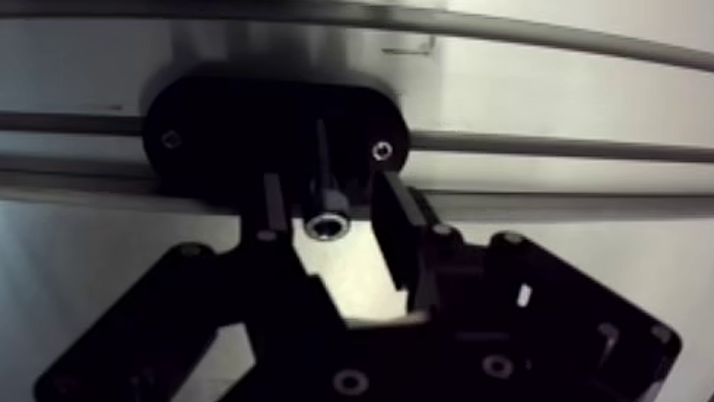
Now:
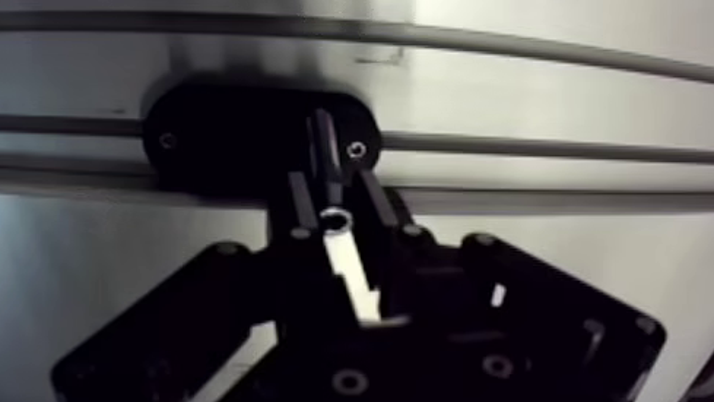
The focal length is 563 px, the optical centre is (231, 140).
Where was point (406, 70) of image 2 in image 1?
[437, 62]
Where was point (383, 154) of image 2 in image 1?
[411, 154]
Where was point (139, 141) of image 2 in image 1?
[139, 140]
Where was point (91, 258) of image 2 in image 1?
[88, 267]
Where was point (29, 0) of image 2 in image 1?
out of view
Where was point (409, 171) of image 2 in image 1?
[438, 173]
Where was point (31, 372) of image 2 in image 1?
[26, 386]
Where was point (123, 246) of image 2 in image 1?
[123, 255]
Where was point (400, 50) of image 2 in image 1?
[432, 39]
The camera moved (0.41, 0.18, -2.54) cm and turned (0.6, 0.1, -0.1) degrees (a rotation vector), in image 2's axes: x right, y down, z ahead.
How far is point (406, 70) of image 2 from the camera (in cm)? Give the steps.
Same point in image 1: (437, 62)
Lens distortion: too large to triangulate
Depth by eye ~ 23.3 cm
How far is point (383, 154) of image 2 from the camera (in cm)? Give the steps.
Same point in image 1: (411, 154)
Lens distortion: too large to triangulate
Depth by eye ~ 25.1 cm
